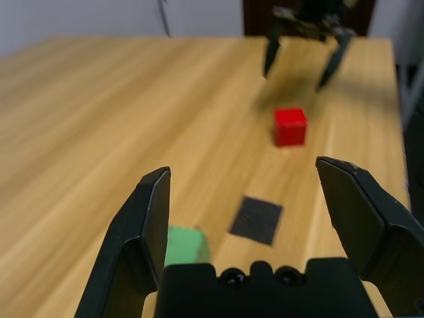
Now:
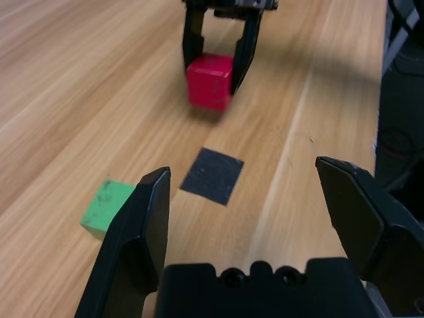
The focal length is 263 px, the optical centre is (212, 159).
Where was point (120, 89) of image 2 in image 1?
[169, 151]
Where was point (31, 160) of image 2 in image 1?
[100, 213]
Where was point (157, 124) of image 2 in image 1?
[203, 178]
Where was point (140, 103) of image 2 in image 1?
[186, 161]
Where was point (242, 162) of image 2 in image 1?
[281, 207]
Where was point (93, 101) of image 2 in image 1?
[148, 162]
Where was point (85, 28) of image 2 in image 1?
[137, 105]
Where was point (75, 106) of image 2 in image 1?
[133, 167]
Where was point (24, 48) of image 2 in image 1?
[91, 124]
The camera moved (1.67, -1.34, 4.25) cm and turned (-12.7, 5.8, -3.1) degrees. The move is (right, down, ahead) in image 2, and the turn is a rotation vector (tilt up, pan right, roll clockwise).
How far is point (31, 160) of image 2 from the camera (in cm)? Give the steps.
Same point in image 1: (100, 213)
Lens distortion: small
Corrected for the turn = (100, 213) rotated by (12.7, -5.8, 3.1) degrees = (68, 148)
Shift in x = 68 - 31 = 37 px
Pixels from centre = 68 - 212 = -144 px
Depth = (focal length * move right - pixels from centre * move ahead) / shift = (263 * 1.67 - (-144) * 4.25) / 37 = (439.21 - (-612)) / 37 = 1051.21 / 37 = 28.4 cm
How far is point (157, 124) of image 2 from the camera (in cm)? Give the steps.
Same point in image 1: (203, 178)
Lens distortion: small
Corrected for the turn = (203, 178) rotated by (12.7, -5.8, 3.1) degrees = (176, 118)
Shift in x = 176 - 157 = 19 px
Pixels from centre = 176 - 212 = -36 px
Depth = (focal length * move right - pixels from centre * move ahead) / shift = (263 * 1.67 - (-36) * 4.25) / 19 = (439.21 - (-153)) / 19 = 592.21 / 19 = 31.2 cm
